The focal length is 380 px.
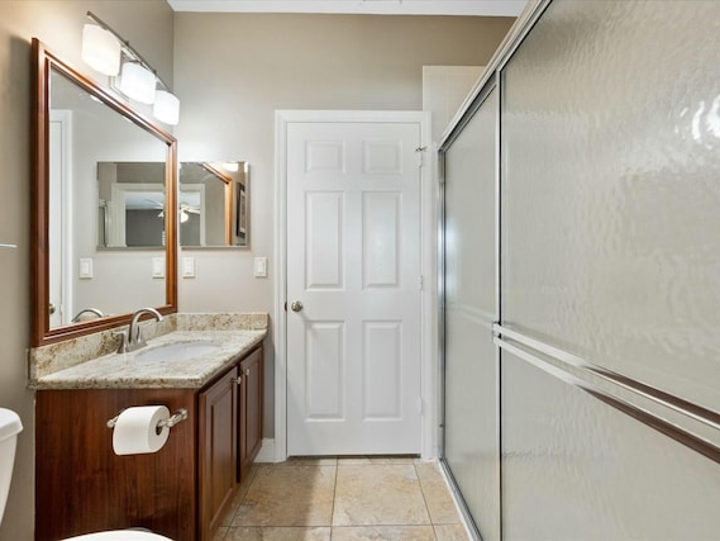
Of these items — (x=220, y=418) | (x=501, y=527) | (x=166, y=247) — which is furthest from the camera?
(x=166, y=247)

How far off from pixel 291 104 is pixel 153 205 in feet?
3.22

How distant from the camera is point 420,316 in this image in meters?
2.24

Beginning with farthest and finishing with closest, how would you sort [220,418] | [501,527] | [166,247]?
1. [166,247]
2. [220,418]
3. [501,527]

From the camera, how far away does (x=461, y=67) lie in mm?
2256

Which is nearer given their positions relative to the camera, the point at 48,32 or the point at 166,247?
the point at 48,32

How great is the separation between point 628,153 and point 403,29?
2036 mm

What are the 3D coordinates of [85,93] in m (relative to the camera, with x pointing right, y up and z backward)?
(-1.08, 0.70, -1.49)

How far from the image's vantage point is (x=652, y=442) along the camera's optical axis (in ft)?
2.05

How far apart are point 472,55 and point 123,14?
73.6 inches

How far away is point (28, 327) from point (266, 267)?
1157mm

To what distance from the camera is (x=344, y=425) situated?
2.24 metres

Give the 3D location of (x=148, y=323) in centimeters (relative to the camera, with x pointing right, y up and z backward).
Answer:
(-106, -27, -189)

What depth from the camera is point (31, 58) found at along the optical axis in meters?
1.24

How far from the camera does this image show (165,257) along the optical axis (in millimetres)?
2056

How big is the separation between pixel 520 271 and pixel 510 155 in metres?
0.37

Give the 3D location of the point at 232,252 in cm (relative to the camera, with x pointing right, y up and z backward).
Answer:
(-76, 11, -224)

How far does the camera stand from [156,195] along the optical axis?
1.98 m

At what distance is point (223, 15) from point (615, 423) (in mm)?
2691

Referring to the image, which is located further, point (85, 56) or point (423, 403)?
point (423, 403)

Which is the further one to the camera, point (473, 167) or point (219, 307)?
point (219, 307)

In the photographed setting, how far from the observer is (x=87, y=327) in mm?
1475

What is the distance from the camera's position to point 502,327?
1226 mm
